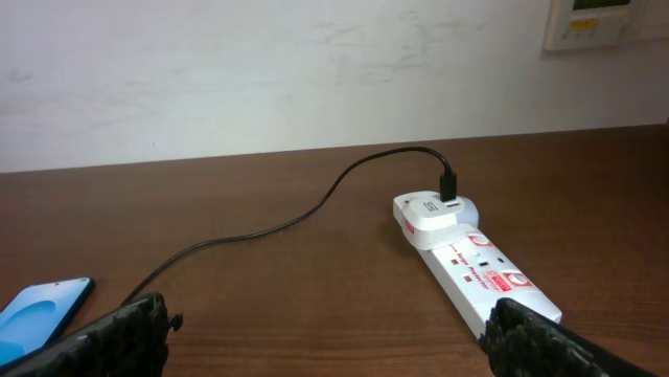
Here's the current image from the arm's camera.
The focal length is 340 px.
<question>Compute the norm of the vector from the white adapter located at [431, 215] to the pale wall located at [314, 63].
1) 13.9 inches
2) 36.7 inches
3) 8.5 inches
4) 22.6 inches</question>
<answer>1)</answer>
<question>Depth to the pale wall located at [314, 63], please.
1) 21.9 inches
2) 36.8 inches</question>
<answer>1)</answer>
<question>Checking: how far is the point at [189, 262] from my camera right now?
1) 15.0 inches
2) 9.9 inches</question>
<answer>1)</answer>
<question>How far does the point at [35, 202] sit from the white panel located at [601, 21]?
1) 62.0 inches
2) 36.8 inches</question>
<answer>2)</answer>
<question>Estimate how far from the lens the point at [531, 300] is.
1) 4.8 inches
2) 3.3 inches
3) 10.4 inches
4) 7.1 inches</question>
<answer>3)</answer>
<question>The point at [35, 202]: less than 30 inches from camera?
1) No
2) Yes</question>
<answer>2)</answer>
